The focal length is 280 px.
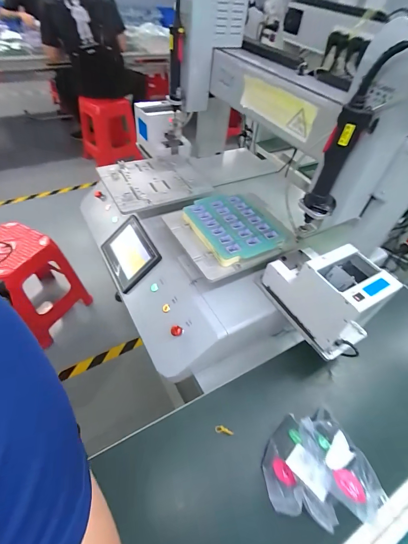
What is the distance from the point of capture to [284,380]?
0.621 metres

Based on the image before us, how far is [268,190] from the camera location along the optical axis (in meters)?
0.982

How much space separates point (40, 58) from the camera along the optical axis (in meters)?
2.075

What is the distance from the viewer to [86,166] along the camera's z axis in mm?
2349

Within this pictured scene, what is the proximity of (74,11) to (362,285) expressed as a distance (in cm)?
239.5

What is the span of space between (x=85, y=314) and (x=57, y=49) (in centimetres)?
195.2

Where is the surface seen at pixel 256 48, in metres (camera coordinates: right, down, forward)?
(0.138, -0.583, 0.725)

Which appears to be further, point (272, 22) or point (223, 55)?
point (272, 22)

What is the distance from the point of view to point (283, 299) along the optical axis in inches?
24.16

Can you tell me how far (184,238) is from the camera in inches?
26.35

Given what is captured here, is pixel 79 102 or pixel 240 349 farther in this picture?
pixel 79 102

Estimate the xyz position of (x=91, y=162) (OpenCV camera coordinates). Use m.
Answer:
(-0.971, -0.951, 2.409)

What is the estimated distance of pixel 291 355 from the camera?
0.638 metres

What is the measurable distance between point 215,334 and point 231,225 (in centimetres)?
26.5

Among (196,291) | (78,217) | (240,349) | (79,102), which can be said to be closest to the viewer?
(196,291)

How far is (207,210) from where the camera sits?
70.6 cm

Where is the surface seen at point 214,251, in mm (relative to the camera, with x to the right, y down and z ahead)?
(23, -47, 627)

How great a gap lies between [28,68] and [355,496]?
2.962m

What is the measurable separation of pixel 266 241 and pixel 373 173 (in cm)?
24.3

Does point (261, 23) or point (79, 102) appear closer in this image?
point (261, 23)

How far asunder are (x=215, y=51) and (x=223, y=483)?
41.45 inches

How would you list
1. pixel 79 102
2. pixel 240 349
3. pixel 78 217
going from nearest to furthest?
pixel 240 349 < pixel 79 102 < pixel 78 217

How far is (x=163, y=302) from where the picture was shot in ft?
2.220
